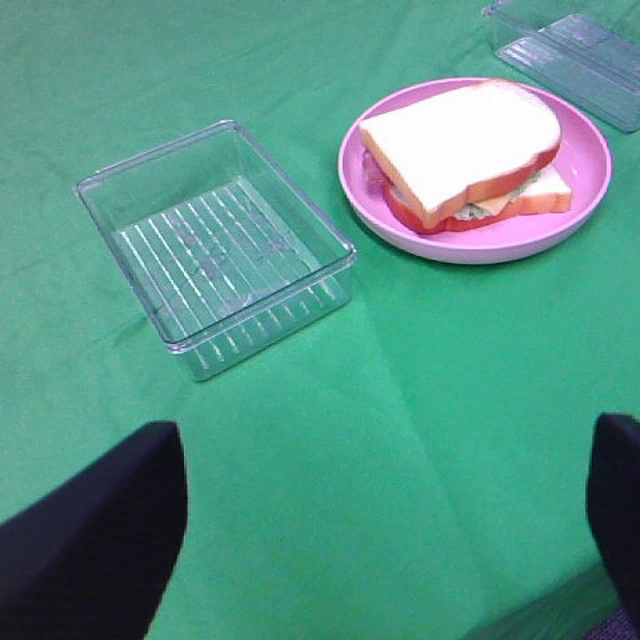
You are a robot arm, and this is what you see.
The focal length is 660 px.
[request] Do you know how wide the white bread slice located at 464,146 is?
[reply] That'd be about 13.7 cm.
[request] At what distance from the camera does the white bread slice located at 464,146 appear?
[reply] The camera is 48.6 cm from the white bread slice located at 464,146.
